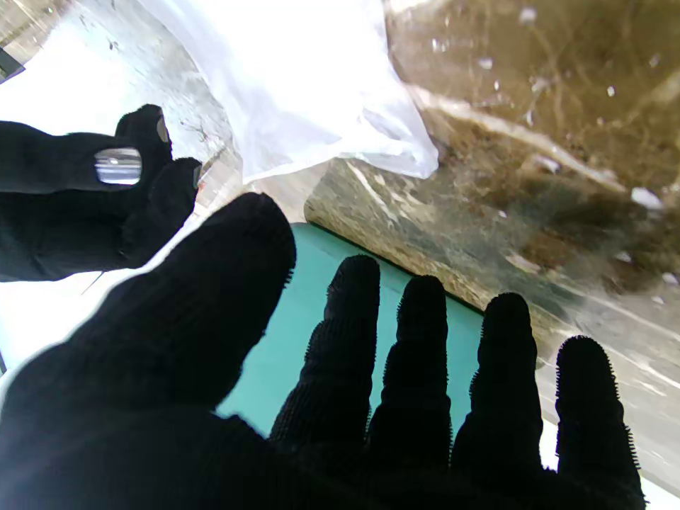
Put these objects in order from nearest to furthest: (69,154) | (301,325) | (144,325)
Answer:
1. (144,325)
2. (69,154)
3. (301,325)

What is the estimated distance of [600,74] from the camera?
0.227 ft

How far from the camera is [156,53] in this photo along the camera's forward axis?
235 millimetres

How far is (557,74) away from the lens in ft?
0.25

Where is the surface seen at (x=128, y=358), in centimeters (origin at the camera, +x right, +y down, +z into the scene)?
(-3.0, 1.5, 5.9)

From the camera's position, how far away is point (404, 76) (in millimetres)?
107

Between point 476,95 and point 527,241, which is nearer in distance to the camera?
point 476,95

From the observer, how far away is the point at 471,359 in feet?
0.72

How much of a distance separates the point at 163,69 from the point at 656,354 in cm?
29.9

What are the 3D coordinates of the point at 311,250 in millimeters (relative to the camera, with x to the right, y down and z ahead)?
(-20, -3, 297)

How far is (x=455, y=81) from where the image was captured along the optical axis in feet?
0.32

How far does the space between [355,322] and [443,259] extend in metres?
0.10

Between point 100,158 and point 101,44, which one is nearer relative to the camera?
point 100,158

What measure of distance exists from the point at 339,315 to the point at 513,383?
0.06 m

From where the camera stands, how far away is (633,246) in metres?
0.10

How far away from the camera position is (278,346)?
10.41 inches

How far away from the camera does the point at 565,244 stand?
12.2cm

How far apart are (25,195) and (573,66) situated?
0.22 metres

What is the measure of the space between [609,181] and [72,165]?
184 mm

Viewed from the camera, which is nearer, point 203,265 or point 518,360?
point 203,265

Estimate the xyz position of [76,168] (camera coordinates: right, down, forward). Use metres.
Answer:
(-0.101, -0.033, 0.162)

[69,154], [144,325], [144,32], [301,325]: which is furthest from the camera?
[301,325]
